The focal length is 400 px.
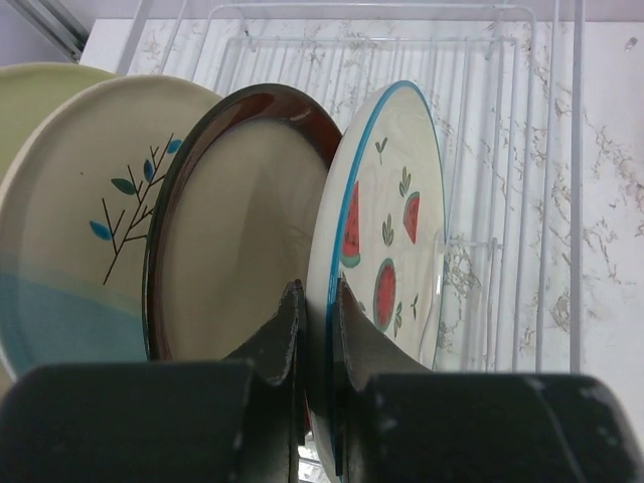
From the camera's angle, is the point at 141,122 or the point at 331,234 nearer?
the point at 331,234

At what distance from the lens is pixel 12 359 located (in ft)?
0.509

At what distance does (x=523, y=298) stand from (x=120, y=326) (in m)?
0.275

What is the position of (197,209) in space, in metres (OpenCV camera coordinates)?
(-0.055, -0.014, 0.167)

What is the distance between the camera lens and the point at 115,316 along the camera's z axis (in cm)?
19.4

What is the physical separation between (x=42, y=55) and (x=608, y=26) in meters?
0.593

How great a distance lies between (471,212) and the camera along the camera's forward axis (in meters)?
0.326

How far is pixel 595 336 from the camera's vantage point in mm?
285

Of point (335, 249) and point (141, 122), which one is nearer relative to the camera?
point (335, 249)

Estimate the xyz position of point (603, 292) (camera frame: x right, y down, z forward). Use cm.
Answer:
(20.6, 3.7, 29.2)

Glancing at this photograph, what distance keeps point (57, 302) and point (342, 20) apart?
36.9 cm

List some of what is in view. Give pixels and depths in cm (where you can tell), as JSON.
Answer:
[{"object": "clear dish rack", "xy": [503, 151]}, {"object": "sprig", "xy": [99, 232], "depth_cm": 18.7}]

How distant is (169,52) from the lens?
42.6 cm

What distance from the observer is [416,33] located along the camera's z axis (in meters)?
0.384

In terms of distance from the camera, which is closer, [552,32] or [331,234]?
[331,234]

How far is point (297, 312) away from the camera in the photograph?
0.110 metres

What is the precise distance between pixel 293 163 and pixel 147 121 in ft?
0.268

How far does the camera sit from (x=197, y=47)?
42.4 centimetres
